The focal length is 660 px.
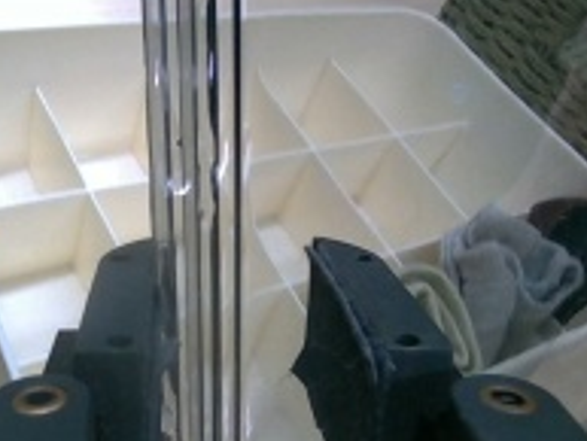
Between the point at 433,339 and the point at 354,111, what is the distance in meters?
0.31

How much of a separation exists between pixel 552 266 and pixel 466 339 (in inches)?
1.99

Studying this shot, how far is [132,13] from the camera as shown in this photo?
0.43 metres

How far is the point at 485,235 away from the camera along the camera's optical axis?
0.980ft

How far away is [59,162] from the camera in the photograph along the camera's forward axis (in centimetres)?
27.2

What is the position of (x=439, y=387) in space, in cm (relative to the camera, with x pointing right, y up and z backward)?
(1.6, -1.9, -7.6)

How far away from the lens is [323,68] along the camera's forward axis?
1.258 feet

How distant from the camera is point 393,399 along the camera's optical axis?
0.07m

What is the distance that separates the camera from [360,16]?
0.37 m

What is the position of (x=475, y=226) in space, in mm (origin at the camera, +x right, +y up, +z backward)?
(76, -3, -302)

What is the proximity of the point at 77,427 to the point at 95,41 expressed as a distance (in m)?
0.24

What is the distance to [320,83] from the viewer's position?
0.39m

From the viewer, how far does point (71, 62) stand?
277 millimetres

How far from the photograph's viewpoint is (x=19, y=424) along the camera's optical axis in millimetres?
61

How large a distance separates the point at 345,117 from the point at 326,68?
0.097 ft

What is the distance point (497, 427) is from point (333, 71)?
329 mm

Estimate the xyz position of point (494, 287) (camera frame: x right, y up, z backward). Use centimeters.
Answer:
(7.7, -2.7, -27.5)

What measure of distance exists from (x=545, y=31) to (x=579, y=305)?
0.735ft
